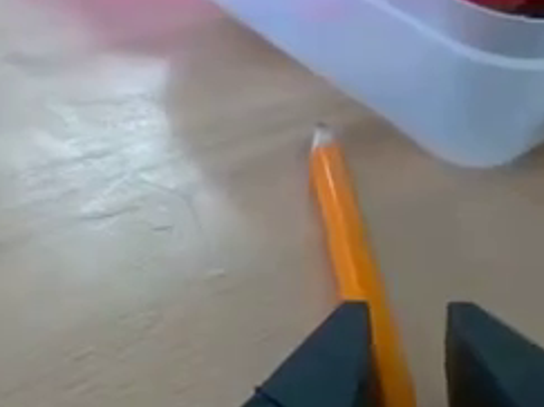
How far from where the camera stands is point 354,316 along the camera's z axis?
0.099 metres

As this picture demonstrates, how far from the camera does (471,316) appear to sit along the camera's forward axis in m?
0.097

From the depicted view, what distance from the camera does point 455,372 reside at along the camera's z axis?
91mm

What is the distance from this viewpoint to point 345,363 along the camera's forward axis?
0.269ft

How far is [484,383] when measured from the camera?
0.256 feet

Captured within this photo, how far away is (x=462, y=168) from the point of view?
192 millimetres
